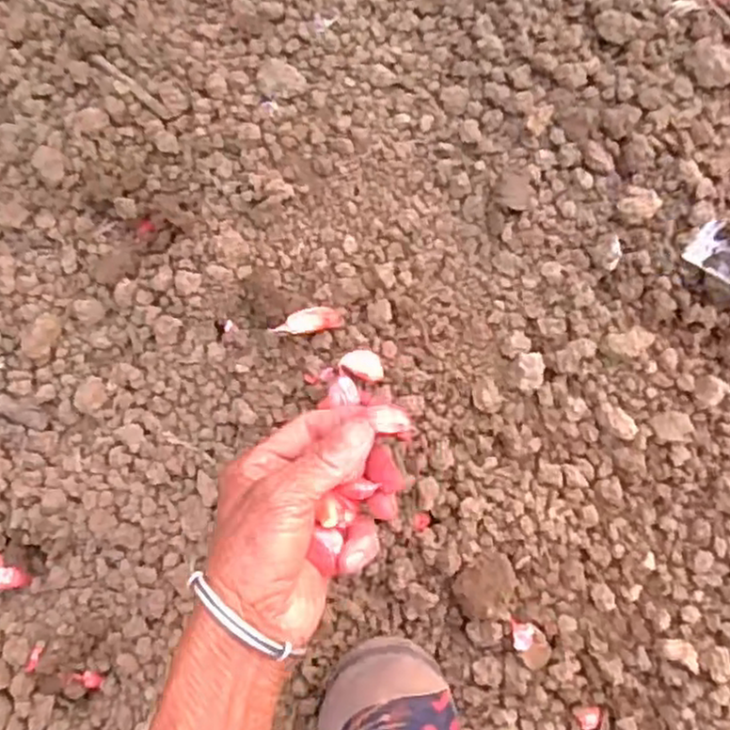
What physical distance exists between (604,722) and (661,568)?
0.330 feet

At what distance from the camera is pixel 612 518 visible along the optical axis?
17.59 inches

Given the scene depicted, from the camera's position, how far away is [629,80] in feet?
1.47

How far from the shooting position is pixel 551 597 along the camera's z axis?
0.44 m

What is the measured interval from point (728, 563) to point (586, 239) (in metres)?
0.21

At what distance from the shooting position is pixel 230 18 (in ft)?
1.59

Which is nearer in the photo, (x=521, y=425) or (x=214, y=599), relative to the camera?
(x=214, y=599)

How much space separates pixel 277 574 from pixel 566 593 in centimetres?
20.4

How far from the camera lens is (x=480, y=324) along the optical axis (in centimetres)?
45.4

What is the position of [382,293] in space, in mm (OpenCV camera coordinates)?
(11, -46, 462)

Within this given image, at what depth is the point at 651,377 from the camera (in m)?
0.44

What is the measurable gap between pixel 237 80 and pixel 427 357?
0.22 metres

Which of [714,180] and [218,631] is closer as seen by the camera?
[218,631]

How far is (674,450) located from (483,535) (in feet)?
0.42

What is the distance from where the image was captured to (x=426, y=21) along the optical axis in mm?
474

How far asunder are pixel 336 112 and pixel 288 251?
0.317 ft

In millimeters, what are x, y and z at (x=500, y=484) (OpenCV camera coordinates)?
(84, 74, 451)

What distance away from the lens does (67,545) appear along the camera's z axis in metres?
0.47

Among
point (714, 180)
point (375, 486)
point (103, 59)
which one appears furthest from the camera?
point (103, 59)

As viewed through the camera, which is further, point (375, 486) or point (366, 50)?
point (366, 50)

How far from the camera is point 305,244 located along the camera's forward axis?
18.63 inches

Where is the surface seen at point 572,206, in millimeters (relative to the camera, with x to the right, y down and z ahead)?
(127, -97, 447)

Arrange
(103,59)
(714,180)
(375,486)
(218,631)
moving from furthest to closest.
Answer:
(103,59)
(714,180)
(375,486)
(218,631)
